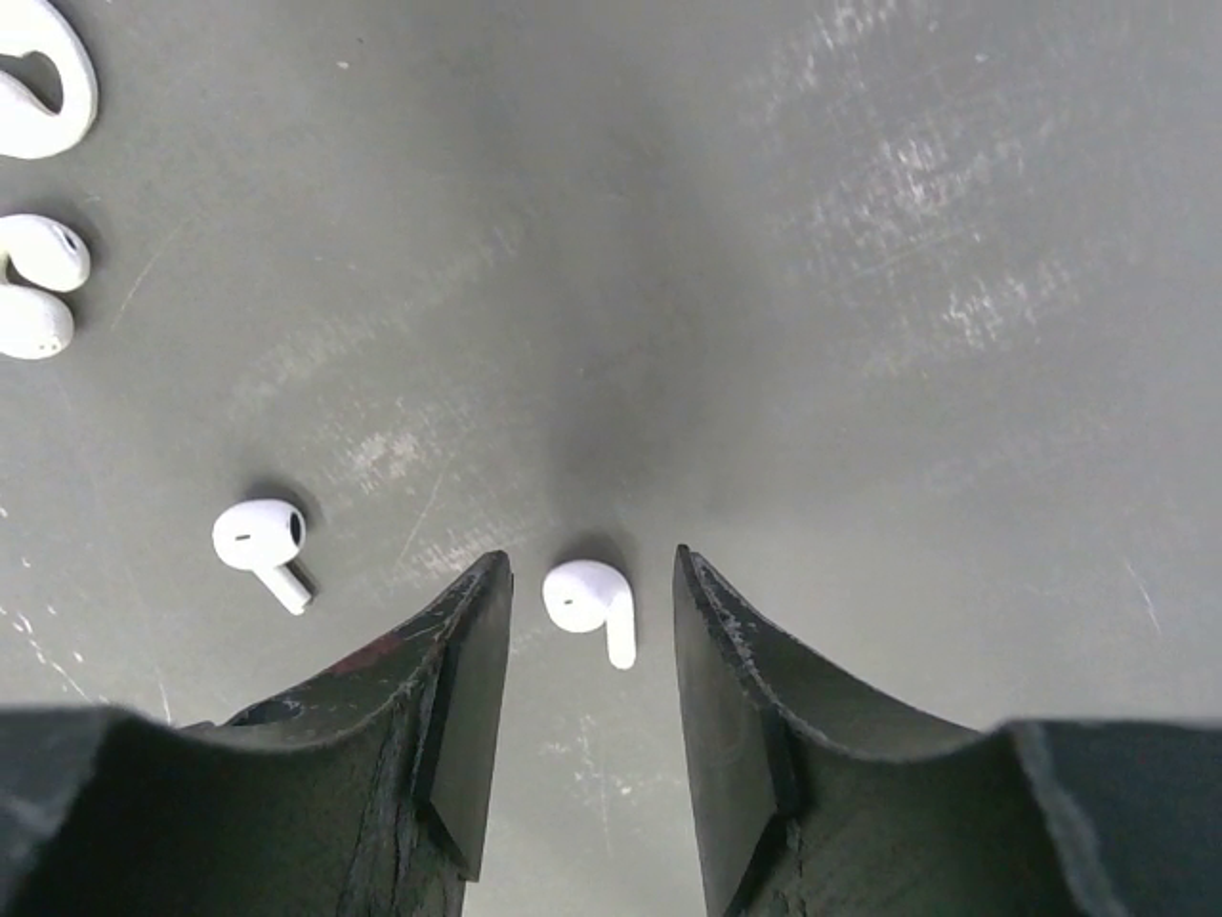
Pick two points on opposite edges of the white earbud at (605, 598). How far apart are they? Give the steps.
Physical span ≈ 1.5 cm
Edge pixels: (581, 633), (622, 575)
Apparent span = √((622 - 581)² + (633 - 575)²) = 71 px
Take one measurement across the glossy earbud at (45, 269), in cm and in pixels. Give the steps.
Physical span ≈ 2.7 cm
Edge pixels: (45, 218), (45, 358)
Apparent span = 358 - 218 = 140 px
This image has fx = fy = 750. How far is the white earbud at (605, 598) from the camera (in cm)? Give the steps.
Distance from the camera = focal length × physical span / apparent span = 750 × 1.5 / 71 = 15.8 cm
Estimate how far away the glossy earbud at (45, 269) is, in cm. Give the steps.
Distance from the camera = focal length × physical span / apparent span = 750 × 2.7 / 140 = 14.5 cm
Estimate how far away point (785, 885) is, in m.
0.07
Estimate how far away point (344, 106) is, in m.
0.13
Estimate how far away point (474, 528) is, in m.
0.17
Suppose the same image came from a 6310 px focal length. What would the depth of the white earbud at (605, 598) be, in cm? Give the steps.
Distance from the camera = focal length × physical span / apparent span = 6310 × 1.5 / 71 = 133.3 cm
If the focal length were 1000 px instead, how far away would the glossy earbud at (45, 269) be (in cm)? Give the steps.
Distance from the camera = focal length × physical span / apparent span = 1000 × 2.7 / 140 = 19.3 cm
